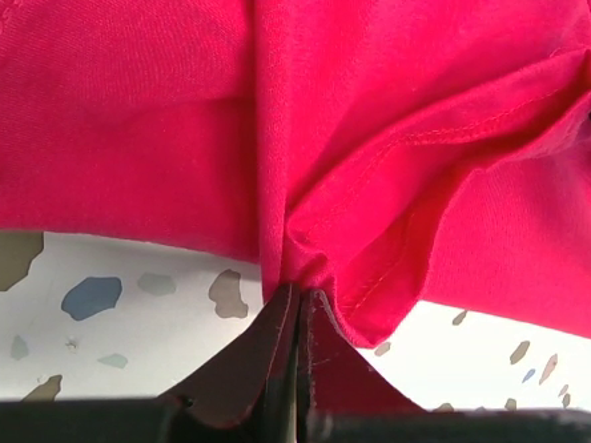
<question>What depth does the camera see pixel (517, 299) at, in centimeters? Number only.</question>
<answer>24.2</answer>
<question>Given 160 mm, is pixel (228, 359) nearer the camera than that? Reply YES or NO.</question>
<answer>YES.</answer>
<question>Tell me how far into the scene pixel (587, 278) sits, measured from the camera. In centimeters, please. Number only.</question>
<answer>25.8</answer>
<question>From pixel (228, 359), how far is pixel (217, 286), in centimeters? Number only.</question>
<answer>7.3</answer>
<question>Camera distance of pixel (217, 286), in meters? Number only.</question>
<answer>0.164</answer>
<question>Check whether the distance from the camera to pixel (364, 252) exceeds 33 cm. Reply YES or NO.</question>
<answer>NO.</answer>
